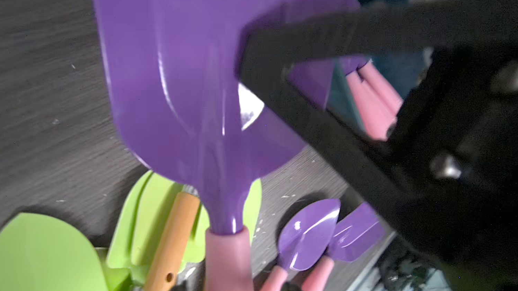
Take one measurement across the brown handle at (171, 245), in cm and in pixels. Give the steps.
True span ≈ 2.1 cm
Edge pixels: (159, 241), (184, 250)
Span in pixels = √((184 - 159)² + (250 - 241)²) = 27 px
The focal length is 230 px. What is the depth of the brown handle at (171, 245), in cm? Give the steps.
Distance from the camera = focal length · true span / span in pixels = 230 · 2.1 / 27 = 17.9 cm
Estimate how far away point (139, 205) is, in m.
0.19
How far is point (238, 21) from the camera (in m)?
0.07
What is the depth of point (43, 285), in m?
0.16
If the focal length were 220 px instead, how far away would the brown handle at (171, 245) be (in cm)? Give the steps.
Distance from the camera = focal length · true span / span in pixels = 220 · 2.1 / 27 = 17.1 cm
